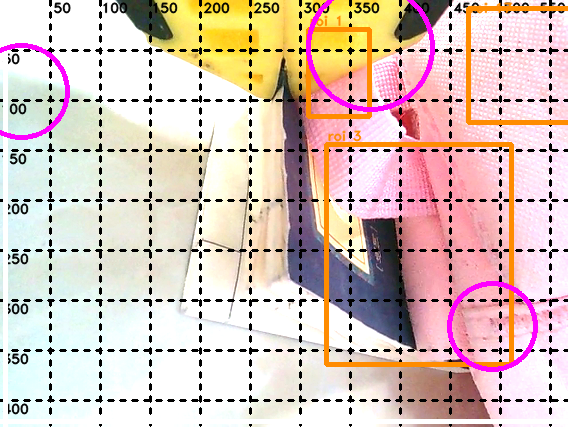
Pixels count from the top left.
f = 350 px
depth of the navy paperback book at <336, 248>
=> 3.6 in
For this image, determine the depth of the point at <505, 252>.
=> 3.3 in
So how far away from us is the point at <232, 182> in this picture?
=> 4.0 in
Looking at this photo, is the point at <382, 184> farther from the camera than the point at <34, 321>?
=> yes
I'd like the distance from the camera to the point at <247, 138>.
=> 4.4 in
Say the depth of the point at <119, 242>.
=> 2.9 in
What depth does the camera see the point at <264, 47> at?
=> 2.6 in
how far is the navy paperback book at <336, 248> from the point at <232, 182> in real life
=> 1.4 in
